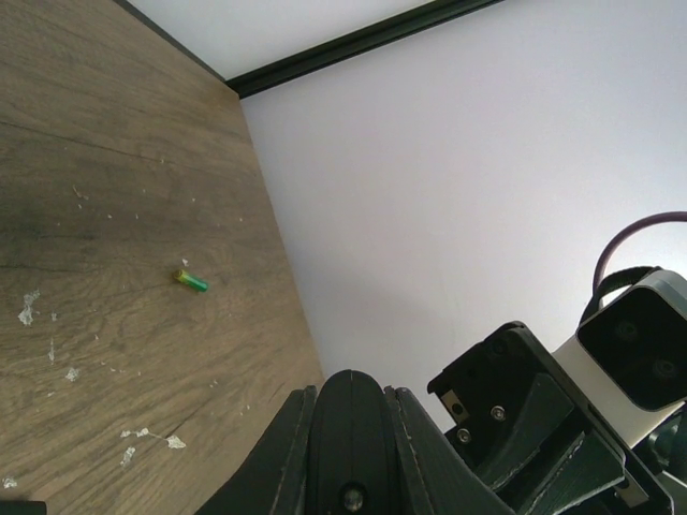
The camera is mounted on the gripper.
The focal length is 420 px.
closest to cam between the spot at x=269, y=490 and the spot at x=26, y=190? Answer: spot at x=269, y=490
closest to cam between the spot at x=48, y=482 and the spot at x=275, y=31? Answer: spot at x=48, y=482
closest to cam between the spot at x=632, y=54 and the spot at x=191, y=277? Answer: spot at x=191, y=277
How far is the spot at x=616, y=373 from me, looking through this camera? Measure in mm. Roughly is fine. Number only. Answer: 176
Please give distance of the spot at x=48, y=482 from the spot at x=632, y=54. Measure in mm. Roughly is fine. Number only. Answer: 880
How far from the spot at x=26, y=190 is the spot at x=616, y=373? Measure in mm. Roughly is fine. Number only. Answer: 334
